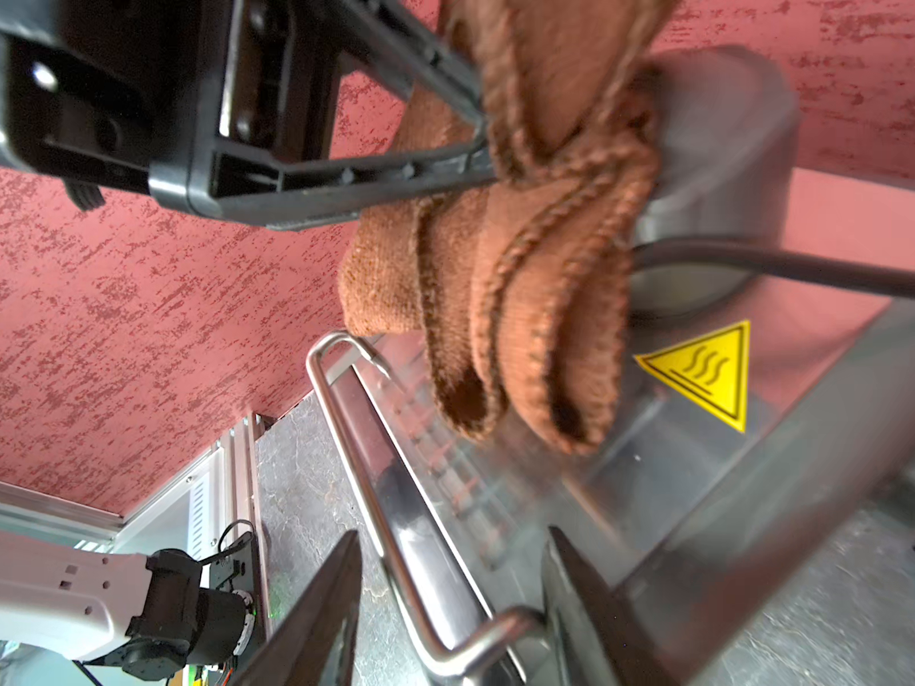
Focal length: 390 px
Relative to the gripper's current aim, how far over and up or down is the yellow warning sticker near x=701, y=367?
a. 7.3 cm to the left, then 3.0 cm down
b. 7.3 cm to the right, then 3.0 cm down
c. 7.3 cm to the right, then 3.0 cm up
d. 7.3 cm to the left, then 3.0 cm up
c
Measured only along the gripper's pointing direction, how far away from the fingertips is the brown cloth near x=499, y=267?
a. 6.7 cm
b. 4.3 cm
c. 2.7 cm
c
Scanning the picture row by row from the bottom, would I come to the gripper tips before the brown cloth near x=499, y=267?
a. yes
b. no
a
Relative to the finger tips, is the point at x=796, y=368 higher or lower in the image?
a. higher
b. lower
a
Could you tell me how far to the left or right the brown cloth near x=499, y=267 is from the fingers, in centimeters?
1.2 cm to the right
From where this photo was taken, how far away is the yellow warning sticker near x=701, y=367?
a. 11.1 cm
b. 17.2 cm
a
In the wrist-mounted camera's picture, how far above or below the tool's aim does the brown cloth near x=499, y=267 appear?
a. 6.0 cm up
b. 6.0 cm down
a
